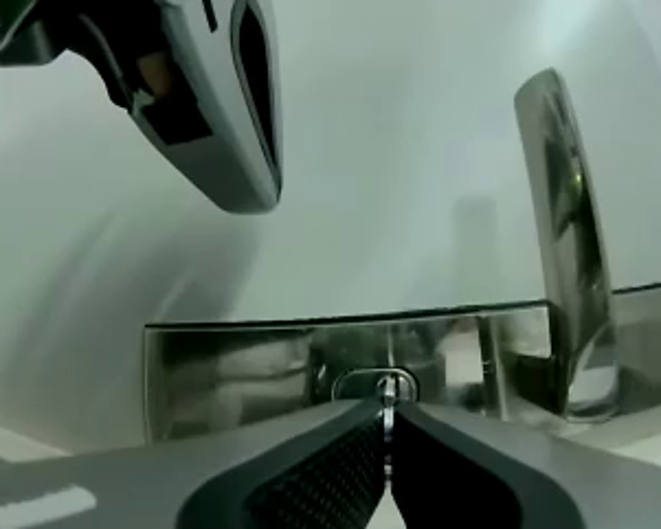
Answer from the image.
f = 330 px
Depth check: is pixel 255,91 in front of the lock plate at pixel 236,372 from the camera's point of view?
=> Yes
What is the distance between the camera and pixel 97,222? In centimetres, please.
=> Approximately 20.0 centimetres
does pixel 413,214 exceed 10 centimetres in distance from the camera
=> Yes
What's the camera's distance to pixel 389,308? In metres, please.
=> Approximately 0.158 metres
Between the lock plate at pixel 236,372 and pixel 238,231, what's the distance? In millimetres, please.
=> Approximately 72 millimetres
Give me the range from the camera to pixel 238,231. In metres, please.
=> Approximately 0.181 metres
